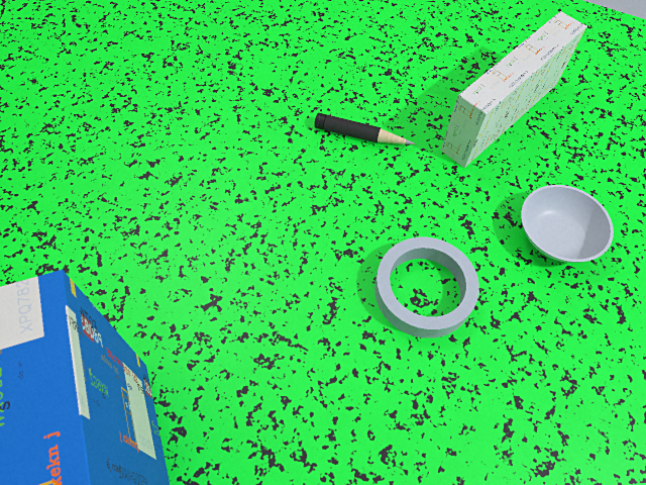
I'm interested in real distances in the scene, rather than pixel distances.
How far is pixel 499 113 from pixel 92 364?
475 mm

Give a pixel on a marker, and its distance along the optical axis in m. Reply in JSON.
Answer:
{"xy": [356, 129], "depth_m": 0.646}

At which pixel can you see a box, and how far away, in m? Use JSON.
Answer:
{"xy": [510, 88], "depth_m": 0.580}

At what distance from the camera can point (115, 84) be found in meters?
0.70

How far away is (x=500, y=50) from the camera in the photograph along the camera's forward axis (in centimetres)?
74.3

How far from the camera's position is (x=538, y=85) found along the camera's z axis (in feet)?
2.11

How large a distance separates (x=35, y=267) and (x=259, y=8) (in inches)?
18.26

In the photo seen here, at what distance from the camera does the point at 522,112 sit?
0.67m

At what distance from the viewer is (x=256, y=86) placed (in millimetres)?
700

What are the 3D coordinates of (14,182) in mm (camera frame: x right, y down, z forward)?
(-350, -68, 619)

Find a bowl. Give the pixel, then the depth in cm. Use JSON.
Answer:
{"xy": [566, 223], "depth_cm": 60.2}

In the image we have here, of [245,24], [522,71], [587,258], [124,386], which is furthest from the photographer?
[245,24]

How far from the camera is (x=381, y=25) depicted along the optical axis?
0.76 meters

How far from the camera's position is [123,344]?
0.45m

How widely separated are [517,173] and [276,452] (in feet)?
1.35

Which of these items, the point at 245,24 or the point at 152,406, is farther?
the point at 245,24

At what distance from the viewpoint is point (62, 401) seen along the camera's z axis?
11.87 inches

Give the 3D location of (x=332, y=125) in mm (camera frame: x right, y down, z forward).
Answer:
(11, -139, 650)

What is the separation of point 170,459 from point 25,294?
22.0 centimetres
